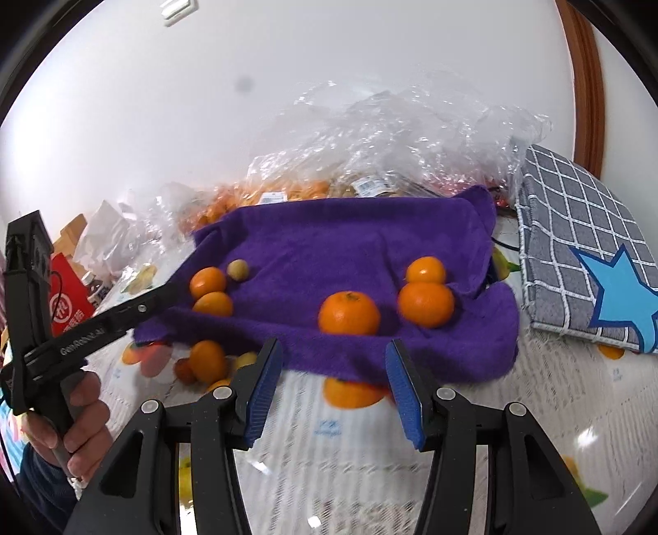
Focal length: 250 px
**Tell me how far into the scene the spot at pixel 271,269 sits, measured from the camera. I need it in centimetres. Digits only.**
28.0

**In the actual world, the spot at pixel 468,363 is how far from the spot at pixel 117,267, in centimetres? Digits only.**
71.0

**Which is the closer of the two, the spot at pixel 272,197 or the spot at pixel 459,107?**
spot at pixel 459,107

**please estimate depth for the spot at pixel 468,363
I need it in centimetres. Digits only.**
13.4

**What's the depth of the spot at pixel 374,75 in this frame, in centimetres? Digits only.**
32.9

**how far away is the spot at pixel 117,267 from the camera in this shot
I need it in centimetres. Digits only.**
46.0

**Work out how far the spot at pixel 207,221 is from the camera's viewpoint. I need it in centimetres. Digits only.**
41.2

